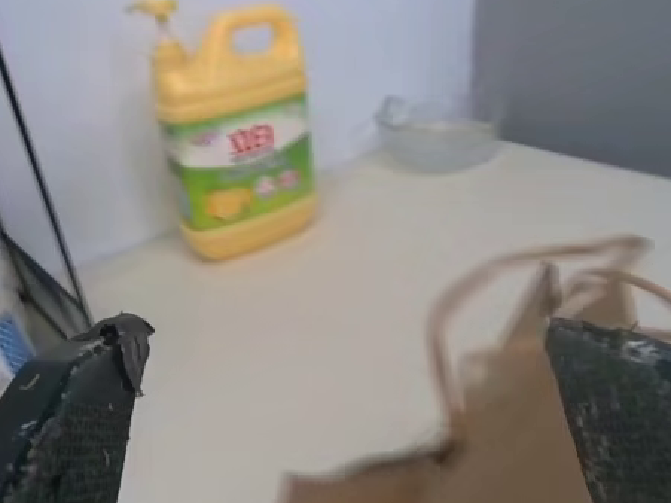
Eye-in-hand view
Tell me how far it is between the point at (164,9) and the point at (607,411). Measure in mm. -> 478
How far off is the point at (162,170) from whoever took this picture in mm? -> 606
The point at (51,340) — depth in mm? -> 469
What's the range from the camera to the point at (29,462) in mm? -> 58
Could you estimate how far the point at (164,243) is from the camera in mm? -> 613
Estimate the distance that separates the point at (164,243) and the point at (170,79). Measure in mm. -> 189
